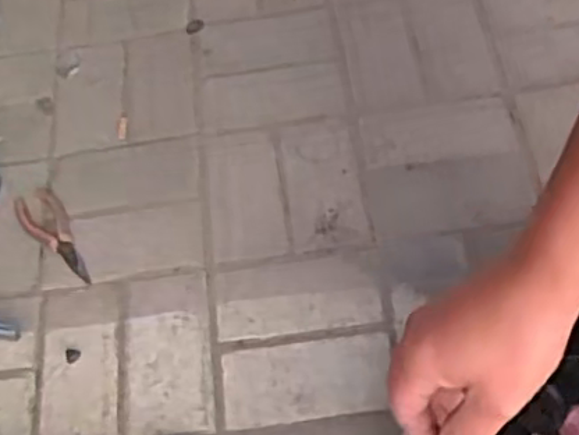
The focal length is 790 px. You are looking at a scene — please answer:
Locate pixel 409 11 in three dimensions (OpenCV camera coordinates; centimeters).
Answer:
(16.4, -28.0, 108.5)

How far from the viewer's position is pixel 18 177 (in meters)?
0.987

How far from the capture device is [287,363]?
84.9 centimetres

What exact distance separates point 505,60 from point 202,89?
398mm

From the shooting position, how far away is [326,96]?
1.034m

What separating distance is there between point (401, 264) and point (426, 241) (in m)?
0.039

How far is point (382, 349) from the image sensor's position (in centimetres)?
84.5

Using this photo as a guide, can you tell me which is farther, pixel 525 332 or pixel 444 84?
pixel 444 84

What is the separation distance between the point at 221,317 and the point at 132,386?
121mm

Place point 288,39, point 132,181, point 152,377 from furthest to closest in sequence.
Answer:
point 288,39, point 132,181, point 152,377

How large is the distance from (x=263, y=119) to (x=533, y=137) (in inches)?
13.19

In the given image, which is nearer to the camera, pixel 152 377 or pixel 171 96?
pixel 152 377

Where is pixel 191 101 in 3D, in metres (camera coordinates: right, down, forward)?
(-0.129, -0.153, 1.042)

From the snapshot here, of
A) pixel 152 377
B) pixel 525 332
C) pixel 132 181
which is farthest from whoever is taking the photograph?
pixel 132 181

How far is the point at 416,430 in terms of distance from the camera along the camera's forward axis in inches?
17.44

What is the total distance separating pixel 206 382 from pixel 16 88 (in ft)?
1.700

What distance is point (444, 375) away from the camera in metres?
0.407

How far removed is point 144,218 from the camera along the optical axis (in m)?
0.952

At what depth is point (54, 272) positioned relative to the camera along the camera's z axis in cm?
92.6

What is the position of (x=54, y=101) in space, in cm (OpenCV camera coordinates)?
(-31.5, -15.6, 105.7)

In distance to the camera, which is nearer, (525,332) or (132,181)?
(525,332)

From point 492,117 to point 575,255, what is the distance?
644mm

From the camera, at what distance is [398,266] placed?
2.911 feet
